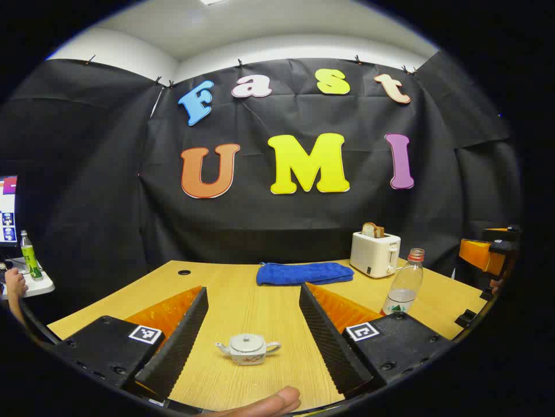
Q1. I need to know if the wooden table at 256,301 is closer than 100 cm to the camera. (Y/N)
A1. Y

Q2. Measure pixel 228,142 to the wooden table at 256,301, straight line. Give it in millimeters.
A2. Best guess: 777 mm.

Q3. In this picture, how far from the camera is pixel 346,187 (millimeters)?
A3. Pixel 346,187 sits about 747 mm away.

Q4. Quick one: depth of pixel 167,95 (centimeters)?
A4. It's about 88.9 cm away.

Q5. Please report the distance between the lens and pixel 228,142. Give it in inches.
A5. Close to 32.4 in.

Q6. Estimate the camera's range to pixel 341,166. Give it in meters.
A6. That's 0.754 m.

